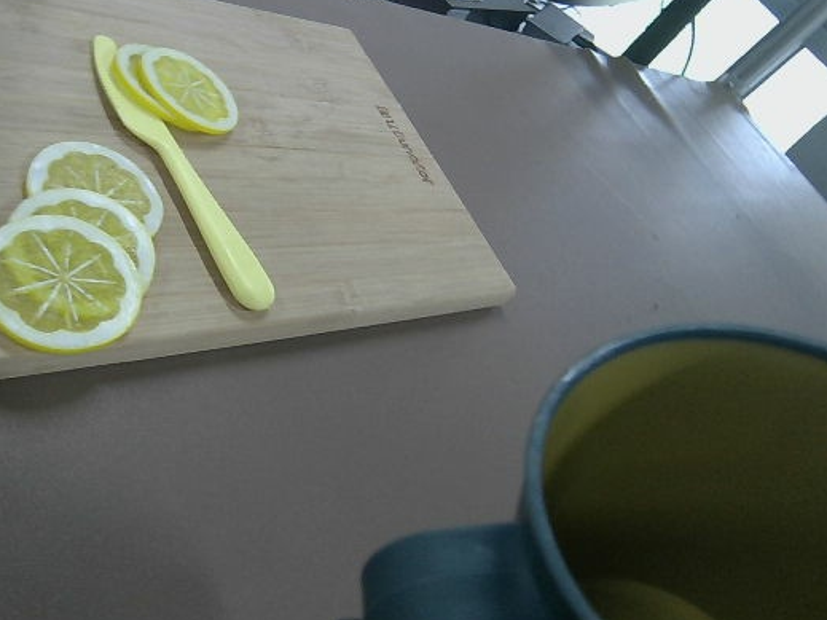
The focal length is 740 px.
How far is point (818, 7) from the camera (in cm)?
115.0
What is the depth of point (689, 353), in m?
0.137
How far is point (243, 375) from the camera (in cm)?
32.4
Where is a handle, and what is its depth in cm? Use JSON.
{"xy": [461, 582], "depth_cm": 11.5}
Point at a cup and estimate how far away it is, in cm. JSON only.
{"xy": [676, 521], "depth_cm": 16.0}
